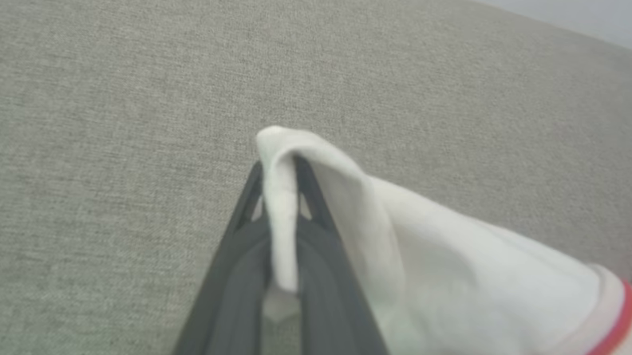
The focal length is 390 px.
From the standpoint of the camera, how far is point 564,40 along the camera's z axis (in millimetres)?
364

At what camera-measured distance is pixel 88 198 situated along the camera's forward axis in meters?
0.135

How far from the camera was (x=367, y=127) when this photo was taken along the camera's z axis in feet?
0.655

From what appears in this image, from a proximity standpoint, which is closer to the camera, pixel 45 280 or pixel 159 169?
pixel 45 280

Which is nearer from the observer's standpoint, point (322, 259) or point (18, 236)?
point (322, 259)

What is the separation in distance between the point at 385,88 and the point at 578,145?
127 millimetres

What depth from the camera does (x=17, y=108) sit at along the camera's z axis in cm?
14.7

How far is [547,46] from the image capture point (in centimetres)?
34.0

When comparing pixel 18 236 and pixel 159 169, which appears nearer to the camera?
pixel 18 236

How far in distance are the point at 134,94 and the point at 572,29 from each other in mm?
686

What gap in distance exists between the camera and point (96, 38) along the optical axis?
182mm

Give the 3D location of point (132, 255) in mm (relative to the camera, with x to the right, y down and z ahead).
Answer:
(-61, 26, 130)

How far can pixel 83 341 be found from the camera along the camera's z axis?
0.371ft

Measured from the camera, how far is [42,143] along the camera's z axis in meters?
0.142

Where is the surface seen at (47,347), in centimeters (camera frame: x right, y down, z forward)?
(-7.6, 4.8, 10.9)

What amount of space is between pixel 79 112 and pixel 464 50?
25.0 centimetres

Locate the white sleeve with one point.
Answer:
(465, 281)

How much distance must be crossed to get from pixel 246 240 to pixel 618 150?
0.909ft
